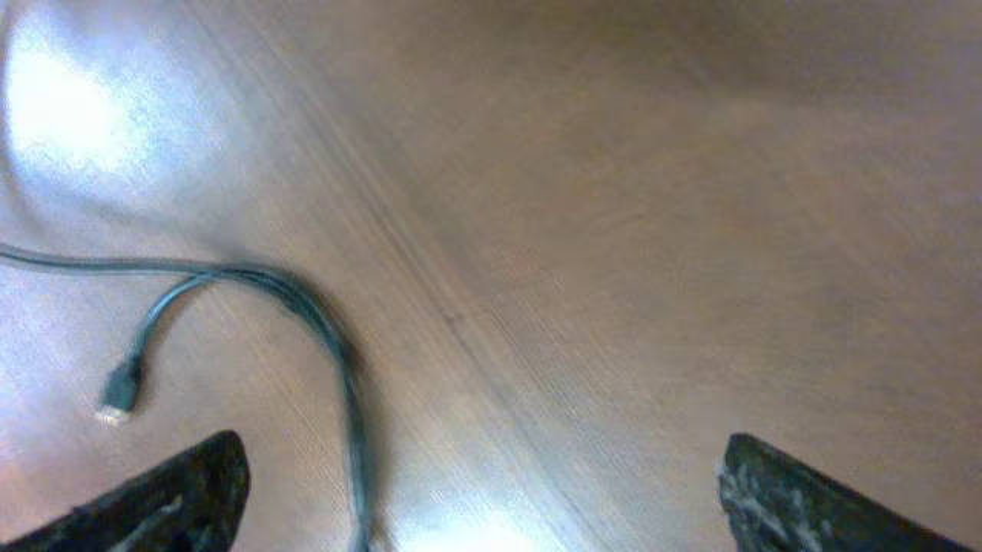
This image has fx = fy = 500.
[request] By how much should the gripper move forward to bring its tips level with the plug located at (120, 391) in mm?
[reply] 140 millimetres.
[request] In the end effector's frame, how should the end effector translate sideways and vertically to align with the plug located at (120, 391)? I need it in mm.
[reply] Left by 196 millimetres, then down by 95 millimetres.
